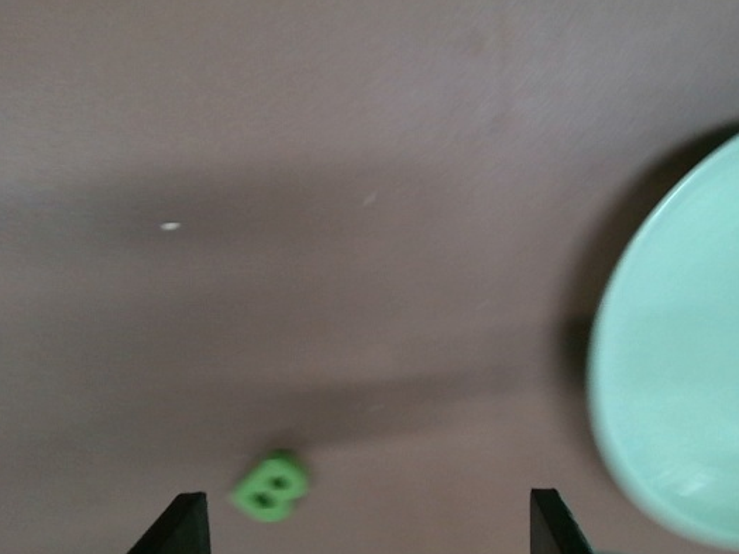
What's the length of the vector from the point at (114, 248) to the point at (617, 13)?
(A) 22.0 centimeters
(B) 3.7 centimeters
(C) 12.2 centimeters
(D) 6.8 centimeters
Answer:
(A) 22.0 centimeters
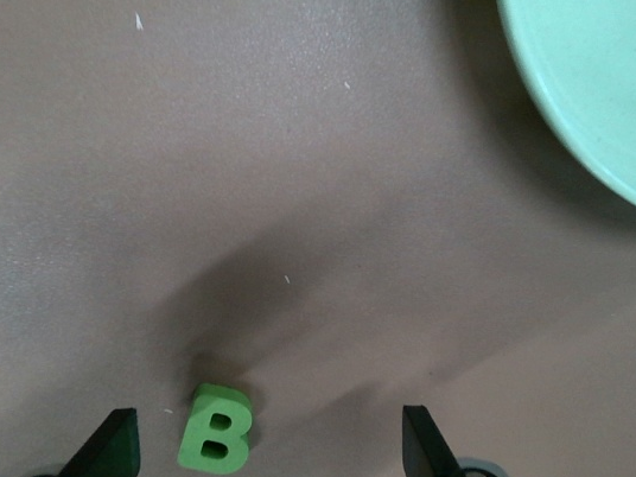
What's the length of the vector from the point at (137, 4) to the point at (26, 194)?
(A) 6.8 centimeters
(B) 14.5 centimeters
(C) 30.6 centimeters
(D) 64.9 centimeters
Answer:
(A) 6.8 centimeters
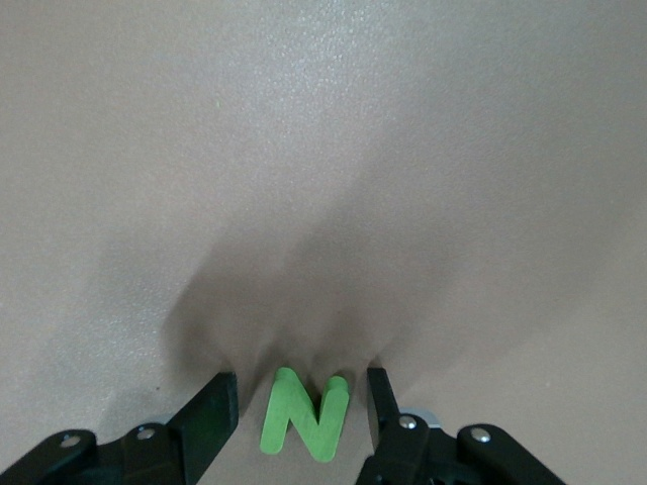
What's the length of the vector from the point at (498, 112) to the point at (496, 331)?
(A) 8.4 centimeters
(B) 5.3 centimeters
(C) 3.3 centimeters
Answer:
(A) 8.4 centimeters
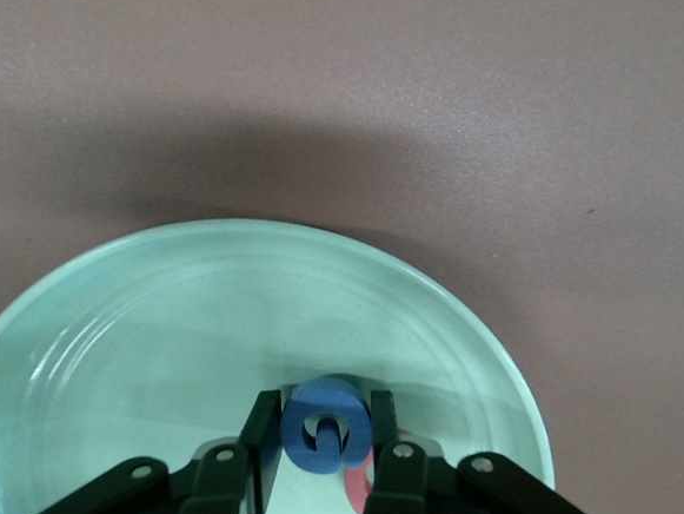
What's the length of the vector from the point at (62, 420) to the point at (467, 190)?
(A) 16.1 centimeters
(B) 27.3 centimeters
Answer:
(A) 16.1 centimeters
